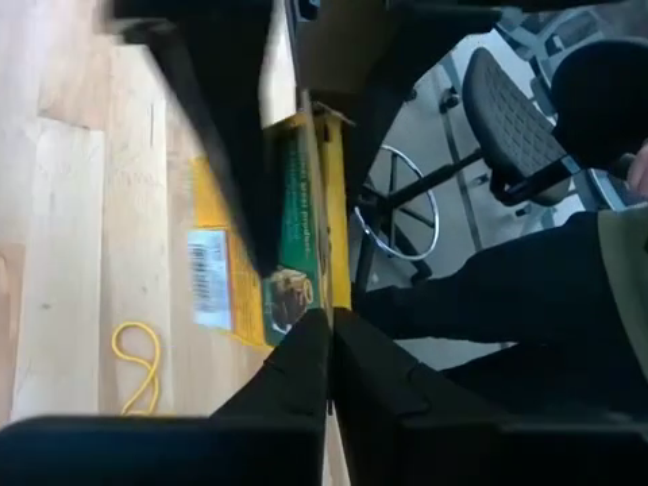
Quick one: the surface at (417, 110) nearer the lens than the surface at (339, 390)?
=> No
How much distance separates the camera from the surface at (421, 96)? Round it.
=> 92 inches
Depth of the surface at (478, 157) from the viewer? Round it.
=> 54 inches
What's the 3D distance the surface at (240, 401) to the surface at (417, 110)? Round it.
=> 93 inches
Distance between the surface at (339, 390) and the surface at (478, 157) please
Round it.
=> 54 inches
Estimate depth: the surface at (247, 407). Round it.
=> 2 inches
